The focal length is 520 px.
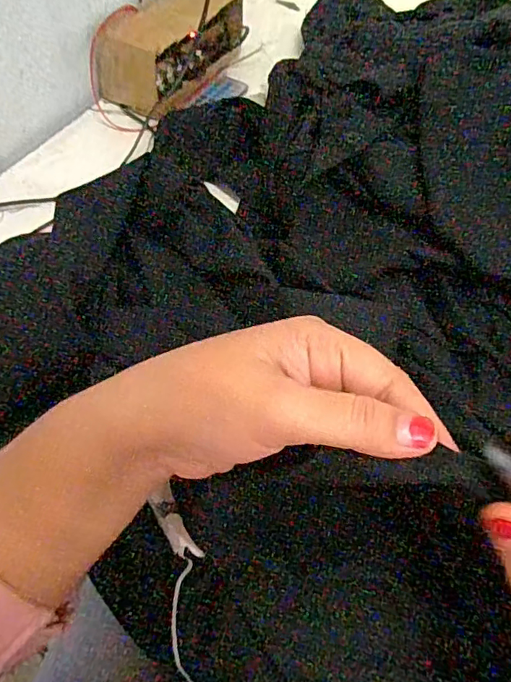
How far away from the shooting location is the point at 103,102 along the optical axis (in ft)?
1.851

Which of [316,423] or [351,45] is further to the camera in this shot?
[351,45]

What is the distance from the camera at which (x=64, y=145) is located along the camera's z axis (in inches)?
20.67

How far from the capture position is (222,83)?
0.597 m

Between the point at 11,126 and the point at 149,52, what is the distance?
0.151m

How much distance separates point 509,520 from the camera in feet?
0.570

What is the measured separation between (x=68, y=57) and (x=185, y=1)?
14.7cm

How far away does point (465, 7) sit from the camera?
538mm

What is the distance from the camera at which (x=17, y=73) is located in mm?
476

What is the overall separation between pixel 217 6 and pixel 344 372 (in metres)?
0.534

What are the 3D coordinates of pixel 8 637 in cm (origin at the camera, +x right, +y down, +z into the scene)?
(-10.9, 13.1, 23.6)

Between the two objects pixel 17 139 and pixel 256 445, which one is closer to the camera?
pixel 256 445

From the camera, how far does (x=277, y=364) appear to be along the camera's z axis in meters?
0.192

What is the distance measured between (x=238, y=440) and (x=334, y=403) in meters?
0.036

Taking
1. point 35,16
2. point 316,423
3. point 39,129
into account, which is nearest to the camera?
point 316,423

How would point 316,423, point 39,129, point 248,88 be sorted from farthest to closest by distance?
point 248,88 → point 39,129 → point 316,423

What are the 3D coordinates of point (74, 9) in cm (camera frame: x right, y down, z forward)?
(-17.7, -32.4, 50.3)

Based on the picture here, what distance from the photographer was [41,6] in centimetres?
47.0

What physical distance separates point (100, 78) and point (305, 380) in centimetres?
49.7

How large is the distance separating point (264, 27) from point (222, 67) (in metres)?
0.123

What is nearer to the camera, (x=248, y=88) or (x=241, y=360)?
(x=241, y=360)

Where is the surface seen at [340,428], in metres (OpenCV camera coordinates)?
(0.029, 0.030, 0.177)

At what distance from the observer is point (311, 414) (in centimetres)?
17.7
